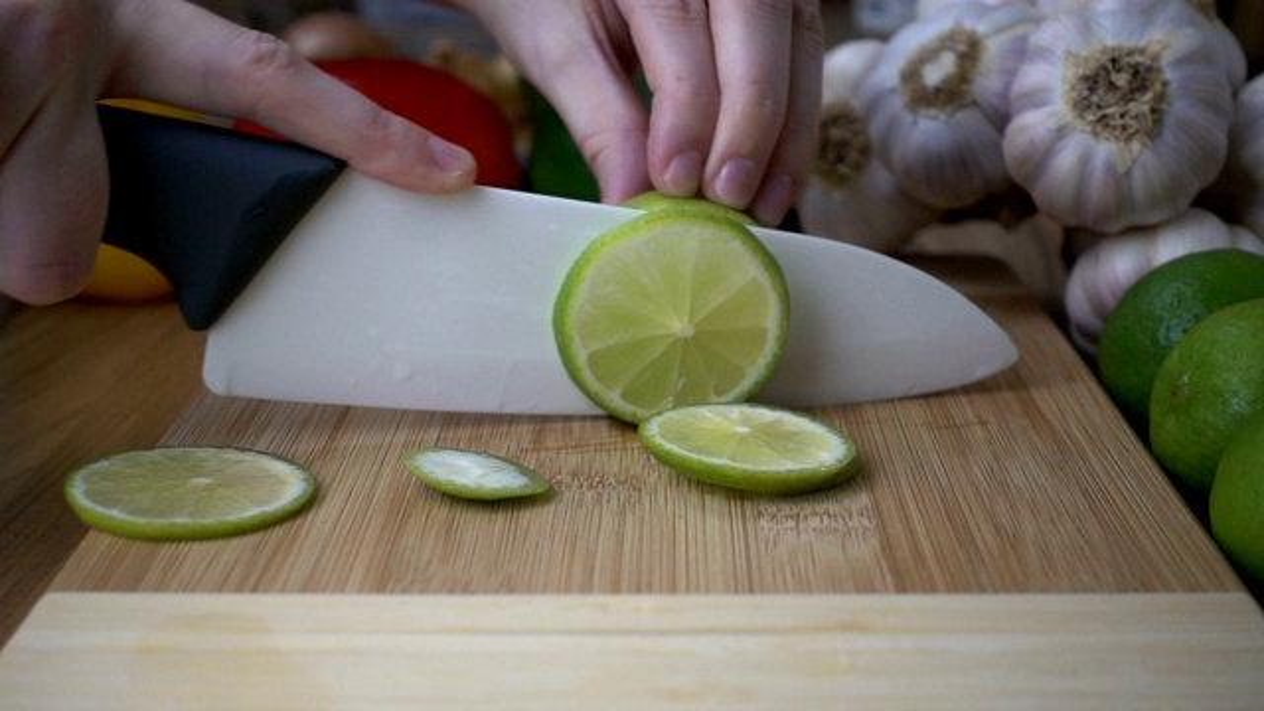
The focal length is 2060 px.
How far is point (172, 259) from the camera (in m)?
0.428
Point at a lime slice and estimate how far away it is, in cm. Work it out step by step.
Location: (188, 492)
Edge pixels: (66, 496), (315, 488)
Span in the image = sqrt((315 - 66)^2 + (496 - 488)^2) = 249 px
Actual span: about 4.9 cm
Distance from the camera = focal length * actual span / span in the image = 2060 * 4.9 / 249 = 40.5 cm
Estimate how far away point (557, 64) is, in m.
0.476
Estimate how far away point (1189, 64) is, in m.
0.473
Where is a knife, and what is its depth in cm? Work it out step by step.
Location: (465, 281)
Edge pixels: (109, 234), (1010, 360)
Span in the image = sqrt((1010 - 109)^2 + (360 - 234)^2) = 910 px
Actual span: about 19.2 cm
Distance from the camera = focal length * actual span / span in the image = 2060 * 19.2 / 910 = 43.5 cm
